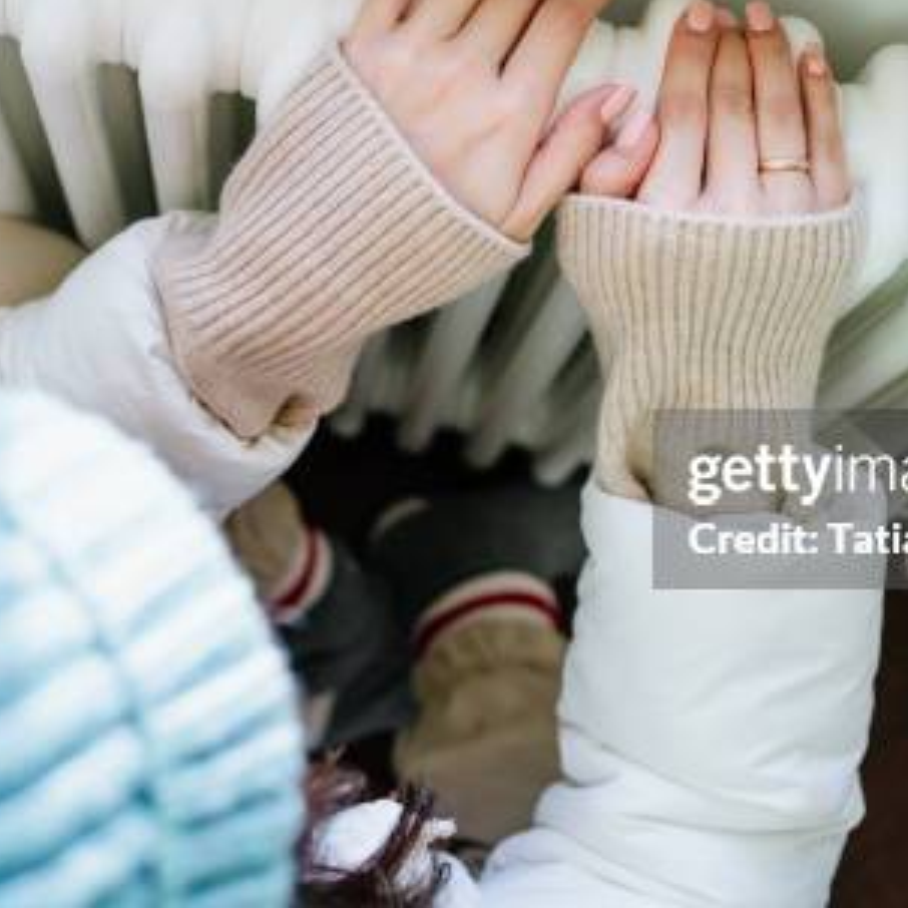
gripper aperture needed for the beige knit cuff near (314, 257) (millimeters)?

About 75 mm.

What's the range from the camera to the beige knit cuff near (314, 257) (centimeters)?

Maybe 60.1 cm.

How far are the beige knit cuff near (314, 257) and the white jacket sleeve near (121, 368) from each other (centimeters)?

Roughly 8.3 cm in a straight line.

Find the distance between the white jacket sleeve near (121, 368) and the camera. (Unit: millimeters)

I'd estimate 621 mm.

